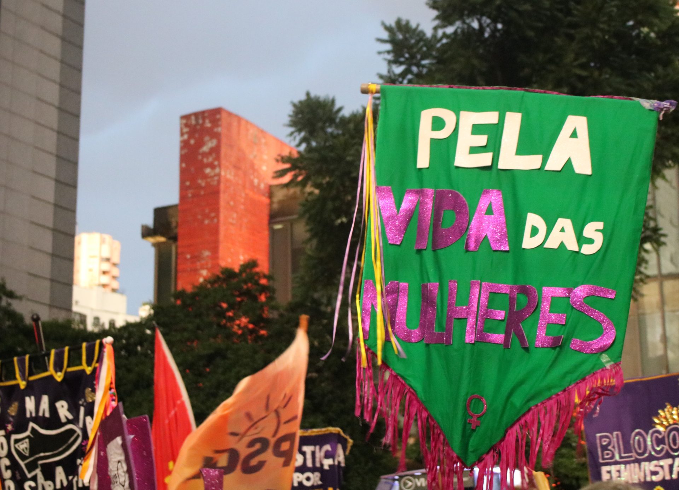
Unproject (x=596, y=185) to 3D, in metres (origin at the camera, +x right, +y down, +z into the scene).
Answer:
(1.26, -0.29, 4.53)

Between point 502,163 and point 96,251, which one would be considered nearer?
point 502,163

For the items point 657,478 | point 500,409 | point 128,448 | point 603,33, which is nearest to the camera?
point 500,409

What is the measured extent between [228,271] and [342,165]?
3.41m

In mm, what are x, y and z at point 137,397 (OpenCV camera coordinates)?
(-3030, 2288, 13820)

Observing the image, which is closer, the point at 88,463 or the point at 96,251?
the point at 88,463

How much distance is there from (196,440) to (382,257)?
1.48 metres

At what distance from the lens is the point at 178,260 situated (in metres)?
24.7

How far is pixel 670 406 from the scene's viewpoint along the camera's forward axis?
26.2 ft

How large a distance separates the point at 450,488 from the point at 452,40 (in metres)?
11.5

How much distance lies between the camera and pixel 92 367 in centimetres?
722

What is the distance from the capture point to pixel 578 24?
13961 mm

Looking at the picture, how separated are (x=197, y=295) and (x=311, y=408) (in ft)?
10.4

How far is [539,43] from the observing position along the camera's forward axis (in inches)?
562

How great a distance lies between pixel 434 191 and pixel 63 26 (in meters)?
19.6

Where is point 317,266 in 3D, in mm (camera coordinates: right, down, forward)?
(-365, 354, 15234)

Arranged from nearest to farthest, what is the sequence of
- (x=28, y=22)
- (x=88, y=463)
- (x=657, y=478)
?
(x=88, y=463), (x=657, y=478), (x=28, y=22)

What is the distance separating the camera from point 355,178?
574 inches

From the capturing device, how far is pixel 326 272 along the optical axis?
50.2 feet

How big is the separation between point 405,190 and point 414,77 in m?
10.6

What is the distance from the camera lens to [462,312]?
4.39m

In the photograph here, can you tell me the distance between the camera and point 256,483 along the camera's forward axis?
5105 millimetres
